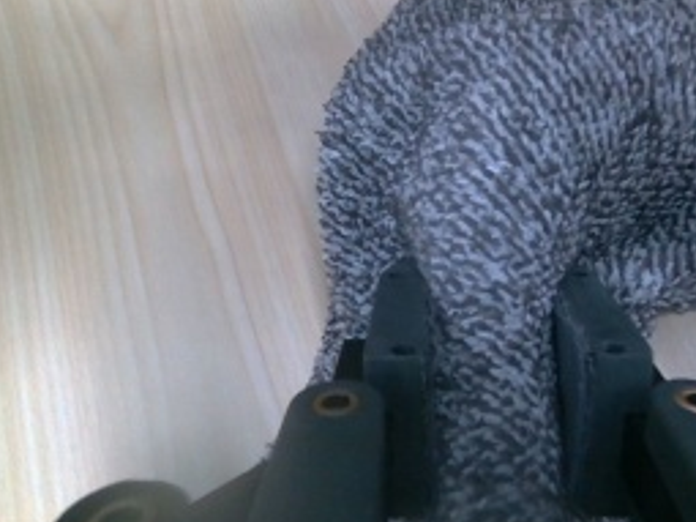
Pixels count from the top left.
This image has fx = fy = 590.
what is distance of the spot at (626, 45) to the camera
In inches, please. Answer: 3.3
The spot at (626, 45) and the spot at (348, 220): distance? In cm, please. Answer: 5.3
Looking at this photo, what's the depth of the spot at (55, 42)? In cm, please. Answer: 20.4
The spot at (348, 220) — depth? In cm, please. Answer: 10.6
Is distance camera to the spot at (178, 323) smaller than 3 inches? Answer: no
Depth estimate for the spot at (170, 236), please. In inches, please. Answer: 6.5
